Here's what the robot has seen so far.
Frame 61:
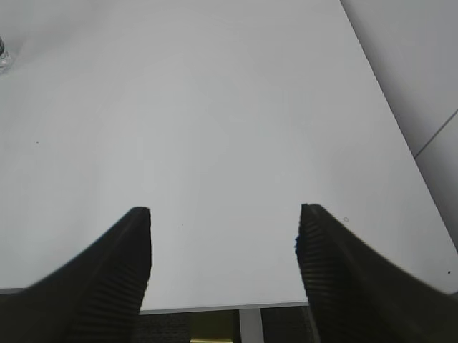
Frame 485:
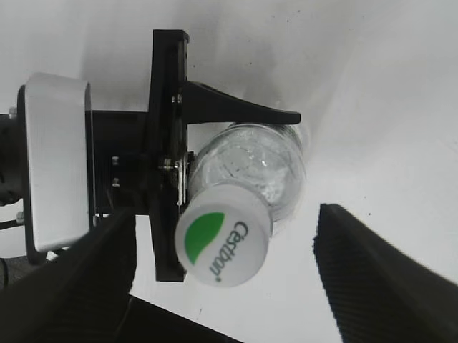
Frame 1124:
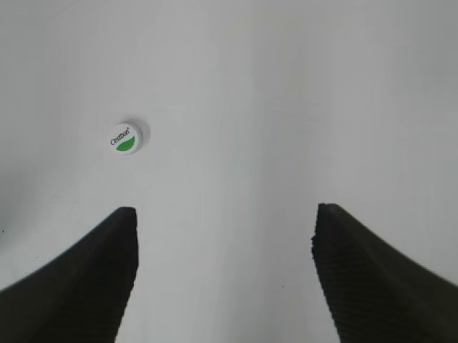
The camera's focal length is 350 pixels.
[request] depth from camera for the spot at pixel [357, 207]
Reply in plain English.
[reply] 34.9 centimetres or so.
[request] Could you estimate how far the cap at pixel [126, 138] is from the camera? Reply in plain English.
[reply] I'd say 33.6 centimetres.
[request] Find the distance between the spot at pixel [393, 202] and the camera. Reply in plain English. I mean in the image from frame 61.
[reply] Roughly 41.9 centimetres.
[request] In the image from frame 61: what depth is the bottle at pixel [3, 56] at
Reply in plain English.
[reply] Around 47.9 centimetres.
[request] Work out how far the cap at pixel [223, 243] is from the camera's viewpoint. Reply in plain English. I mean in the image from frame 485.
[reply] Approximately 11.1 centimetres.
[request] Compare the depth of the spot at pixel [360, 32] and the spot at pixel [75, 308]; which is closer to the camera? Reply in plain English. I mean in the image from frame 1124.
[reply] That's the spot at pixel [75, 308].
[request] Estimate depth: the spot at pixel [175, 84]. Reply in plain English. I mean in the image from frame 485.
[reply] About 21.3 centimetres.
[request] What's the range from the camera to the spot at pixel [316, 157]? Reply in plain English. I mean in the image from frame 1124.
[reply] That's 34.6 centimetres.
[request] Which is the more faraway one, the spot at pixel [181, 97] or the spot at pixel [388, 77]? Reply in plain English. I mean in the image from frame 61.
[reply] The spot at pixel [388, 77] is the farther one.
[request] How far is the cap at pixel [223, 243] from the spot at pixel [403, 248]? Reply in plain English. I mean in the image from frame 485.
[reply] They're about 22.1 centimetres apart.
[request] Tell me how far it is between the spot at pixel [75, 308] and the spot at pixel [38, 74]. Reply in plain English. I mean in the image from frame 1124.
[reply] It's about 32.9 centimetres.
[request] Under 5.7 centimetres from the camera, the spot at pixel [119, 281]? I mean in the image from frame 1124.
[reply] no
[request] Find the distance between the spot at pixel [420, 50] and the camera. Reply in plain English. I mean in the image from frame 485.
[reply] Estimated at 24.1 centimetres.
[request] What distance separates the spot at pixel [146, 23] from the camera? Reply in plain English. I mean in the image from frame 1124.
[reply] Roughly 33.8 centimetres.
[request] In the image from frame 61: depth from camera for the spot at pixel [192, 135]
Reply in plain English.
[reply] About 44.2 centimetres from the camera.
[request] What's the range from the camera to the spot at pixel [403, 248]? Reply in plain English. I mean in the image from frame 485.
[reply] That's 27.9 centimetres.
